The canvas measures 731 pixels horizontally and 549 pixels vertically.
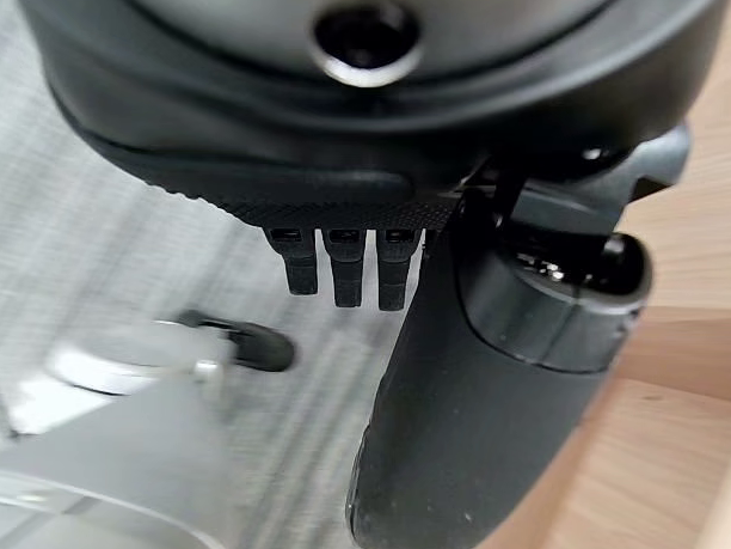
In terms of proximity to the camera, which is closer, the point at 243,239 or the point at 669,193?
the point at 669,193

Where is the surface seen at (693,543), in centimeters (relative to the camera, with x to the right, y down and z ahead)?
(30.1, 24.7, 30.8)

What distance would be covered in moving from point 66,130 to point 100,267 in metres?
0.175

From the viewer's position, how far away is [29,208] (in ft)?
1.542

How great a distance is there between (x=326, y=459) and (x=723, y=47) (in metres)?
0.658

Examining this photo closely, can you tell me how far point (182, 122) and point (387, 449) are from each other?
0.207 ft

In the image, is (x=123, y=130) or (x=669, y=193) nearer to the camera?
(x=123, y=130)

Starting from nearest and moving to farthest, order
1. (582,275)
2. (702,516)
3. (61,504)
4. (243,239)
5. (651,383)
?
1. (582,275)
2. (61,504)
3. (702,516)
4. (651,383)
5. (243,239)

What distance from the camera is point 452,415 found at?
58 mm

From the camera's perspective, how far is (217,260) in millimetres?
539

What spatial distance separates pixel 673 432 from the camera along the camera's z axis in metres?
0.371

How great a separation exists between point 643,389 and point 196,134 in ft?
1.746

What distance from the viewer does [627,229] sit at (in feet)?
1.234

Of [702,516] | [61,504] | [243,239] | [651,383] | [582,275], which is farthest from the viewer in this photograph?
[243,239]

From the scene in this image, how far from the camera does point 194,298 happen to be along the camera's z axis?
527mm

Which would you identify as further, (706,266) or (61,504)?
(706,266)

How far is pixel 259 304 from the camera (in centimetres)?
55.9

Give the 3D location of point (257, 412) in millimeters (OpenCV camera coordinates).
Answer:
(-167, 212, 559)

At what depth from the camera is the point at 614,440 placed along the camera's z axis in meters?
0.416

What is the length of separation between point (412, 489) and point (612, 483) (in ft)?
1.545

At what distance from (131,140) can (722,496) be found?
0.500m

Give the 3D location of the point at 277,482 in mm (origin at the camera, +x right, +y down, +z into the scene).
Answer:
(-140, 331, 570)

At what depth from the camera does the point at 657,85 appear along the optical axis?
0.147ft
